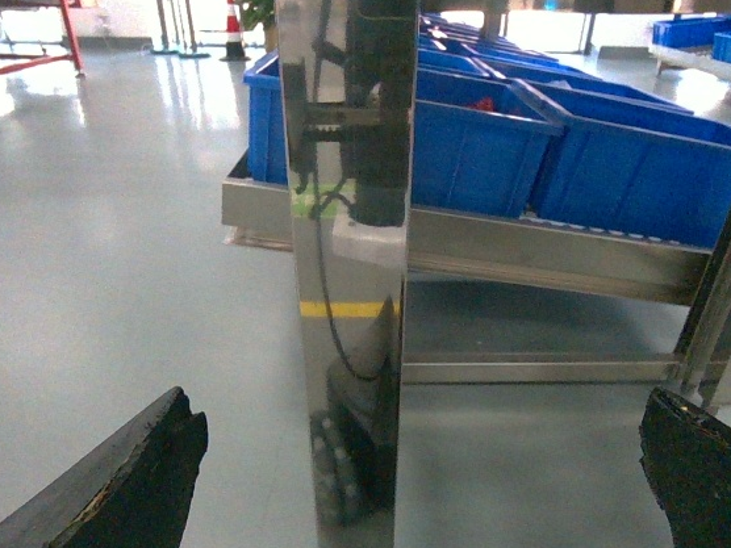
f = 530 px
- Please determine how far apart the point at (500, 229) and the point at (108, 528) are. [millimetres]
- 800 mm
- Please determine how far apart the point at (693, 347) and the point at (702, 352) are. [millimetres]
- 18 mm
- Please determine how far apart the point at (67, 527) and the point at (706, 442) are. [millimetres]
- 92 mm
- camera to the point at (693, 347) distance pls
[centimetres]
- 86.8 cm
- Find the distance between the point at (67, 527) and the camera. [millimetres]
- 65 mm
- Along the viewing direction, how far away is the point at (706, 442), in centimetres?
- 8.1 cm
